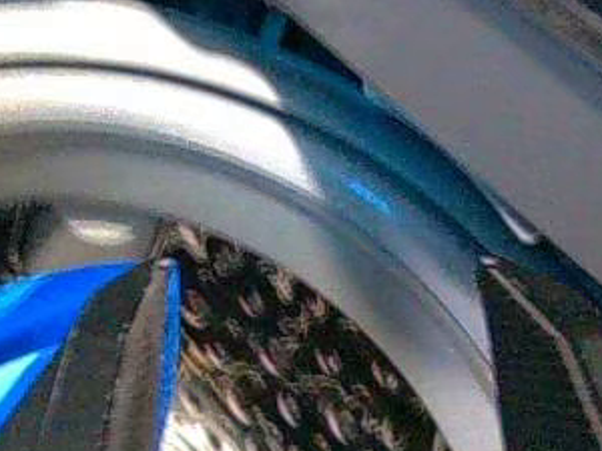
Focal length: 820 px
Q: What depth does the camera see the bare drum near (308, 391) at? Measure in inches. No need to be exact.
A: The bare drum near (308, 391) sits 22 inches from the camera.
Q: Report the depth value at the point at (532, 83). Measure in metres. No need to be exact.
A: From where the picture was taken, the point at (532, 83) is about 0.27 metres away.
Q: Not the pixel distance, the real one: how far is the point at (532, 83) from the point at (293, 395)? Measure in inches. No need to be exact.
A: The point at (532, 83) and the point at (293, 395) are 14 inches apart.
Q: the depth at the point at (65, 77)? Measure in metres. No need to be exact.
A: The estimated depth of the point at (65, 77) from the camera is 0.36 metres.
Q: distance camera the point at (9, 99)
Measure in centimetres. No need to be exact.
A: In this image, the depth of the point at (9, 99) is roughly 34 centimetres.
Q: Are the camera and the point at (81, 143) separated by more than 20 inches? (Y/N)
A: N
